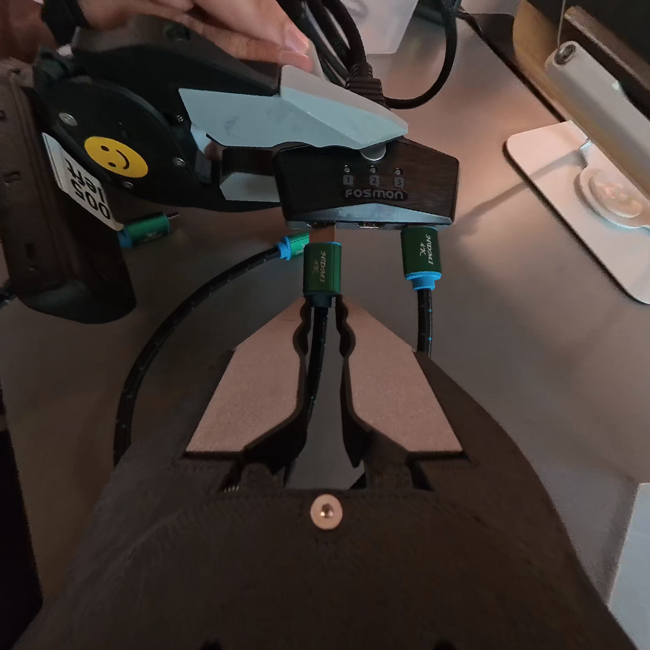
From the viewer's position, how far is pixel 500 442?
0.067 metres

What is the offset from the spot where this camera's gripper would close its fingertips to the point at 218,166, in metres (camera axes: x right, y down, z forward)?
(-0.062, -0.079, 0.007)

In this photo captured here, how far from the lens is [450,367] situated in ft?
0.646

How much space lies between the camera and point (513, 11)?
438 mm

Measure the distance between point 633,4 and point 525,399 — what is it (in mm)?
271

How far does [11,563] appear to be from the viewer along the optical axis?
119mm

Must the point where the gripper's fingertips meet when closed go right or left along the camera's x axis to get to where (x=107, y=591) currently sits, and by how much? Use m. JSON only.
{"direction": "left", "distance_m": 0.032}

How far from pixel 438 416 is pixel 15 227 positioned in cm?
16.4

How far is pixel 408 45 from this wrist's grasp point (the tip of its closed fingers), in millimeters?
397

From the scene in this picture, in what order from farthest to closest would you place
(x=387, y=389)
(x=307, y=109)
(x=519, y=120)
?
(x=519, y=120)
(x=307, y=109)
(x=387, y=389)

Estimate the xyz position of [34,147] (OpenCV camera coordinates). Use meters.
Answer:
(-0.119, -0.073, 0.112)

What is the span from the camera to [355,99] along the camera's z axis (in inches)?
4.85

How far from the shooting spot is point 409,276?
140mm

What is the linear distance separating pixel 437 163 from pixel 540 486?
0.147 metres

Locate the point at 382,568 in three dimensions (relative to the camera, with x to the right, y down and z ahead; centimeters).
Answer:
(0.9, 3.9, 4.3)

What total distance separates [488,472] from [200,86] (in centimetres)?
16.0

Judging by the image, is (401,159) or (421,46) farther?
(421,46)

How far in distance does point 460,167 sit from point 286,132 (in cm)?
23.1

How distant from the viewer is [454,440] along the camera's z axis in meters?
0.067

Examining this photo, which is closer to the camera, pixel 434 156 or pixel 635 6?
pixel 434 156

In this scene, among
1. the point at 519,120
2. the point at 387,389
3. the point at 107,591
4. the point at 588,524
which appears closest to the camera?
the point at 107,591

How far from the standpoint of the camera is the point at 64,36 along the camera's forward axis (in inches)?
4.50

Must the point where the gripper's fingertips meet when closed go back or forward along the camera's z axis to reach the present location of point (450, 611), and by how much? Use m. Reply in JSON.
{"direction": "back", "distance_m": 0.114}

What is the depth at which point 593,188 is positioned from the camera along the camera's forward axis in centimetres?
29.2

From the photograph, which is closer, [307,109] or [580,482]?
[307,109]

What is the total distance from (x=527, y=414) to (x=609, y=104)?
220mm

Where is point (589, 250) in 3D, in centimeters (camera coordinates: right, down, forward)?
(26.4, -7.5, 27.1)
